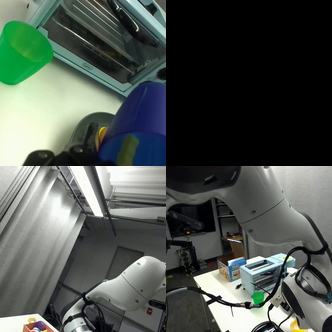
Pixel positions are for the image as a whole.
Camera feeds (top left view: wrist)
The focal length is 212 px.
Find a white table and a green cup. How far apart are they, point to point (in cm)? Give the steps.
White table: pixel (13, 121), depth ≈ 31.7 cm
Green cup: pixel (17, 57), depth ≈ 29.9 cm
Offset in the image plane ≈ 9.2 cm
Depth offset = 31.7 − 29.9 = 1.8 cm
Total distance = √(offset in the image plane² + depth offset²) = √(9.2² + 1.8²) = 9.4 cm
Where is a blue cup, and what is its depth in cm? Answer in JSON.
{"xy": [151, 109], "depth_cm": 14.9}
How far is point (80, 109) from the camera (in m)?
0.44
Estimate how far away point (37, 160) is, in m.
0.11
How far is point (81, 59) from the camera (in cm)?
46.4
